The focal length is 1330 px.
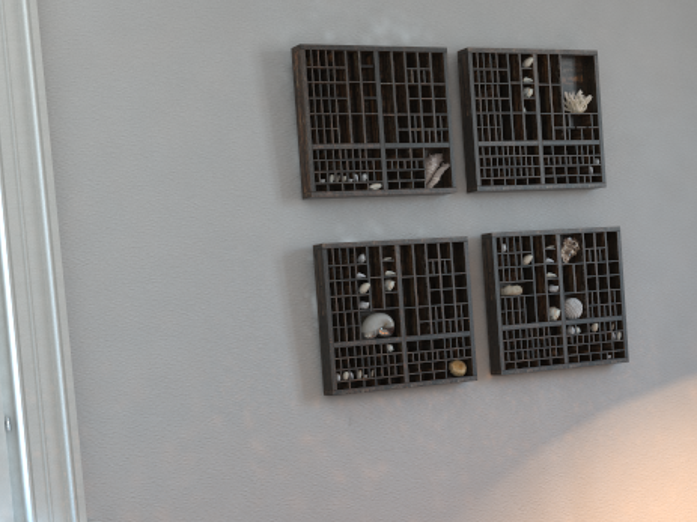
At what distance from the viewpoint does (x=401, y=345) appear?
371 centimetres

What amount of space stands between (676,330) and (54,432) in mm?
2030

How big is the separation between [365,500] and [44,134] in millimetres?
1309

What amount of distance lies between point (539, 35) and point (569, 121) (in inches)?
11.3

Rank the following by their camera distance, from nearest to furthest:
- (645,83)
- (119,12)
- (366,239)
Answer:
(119,12) < (366,239) < (645,83)

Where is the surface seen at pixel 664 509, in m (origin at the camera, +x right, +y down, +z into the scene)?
(0.99, 0.78, 4.15)

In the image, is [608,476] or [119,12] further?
[608,476]

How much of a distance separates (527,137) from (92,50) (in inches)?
52.7

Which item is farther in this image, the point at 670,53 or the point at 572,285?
the point at 670,53

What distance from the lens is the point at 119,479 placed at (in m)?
3.36

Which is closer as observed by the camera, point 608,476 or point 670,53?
point 608,476

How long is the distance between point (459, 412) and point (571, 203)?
757mm

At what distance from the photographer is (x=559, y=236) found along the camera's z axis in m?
3.99

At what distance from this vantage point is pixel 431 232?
3873 mm

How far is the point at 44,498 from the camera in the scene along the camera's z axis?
3.25 metres

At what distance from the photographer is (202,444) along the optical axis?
347 centimetres

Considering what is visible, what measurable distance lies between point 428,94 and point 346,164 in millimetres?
351

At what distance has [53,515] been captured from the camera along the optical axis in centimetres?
325

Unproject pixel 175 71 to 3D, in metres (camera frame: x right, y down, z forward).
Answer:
(-0.46, -0.50, 3.57)

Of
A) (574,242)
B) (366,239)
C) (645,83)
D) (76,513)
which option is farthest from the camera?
(645,83)

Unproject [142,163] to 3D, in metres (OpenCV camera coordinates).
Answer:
(-0.54, -0.25, 3.49)

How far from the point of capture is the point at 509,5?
4093mm

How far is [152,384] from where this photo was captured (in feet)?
11.2
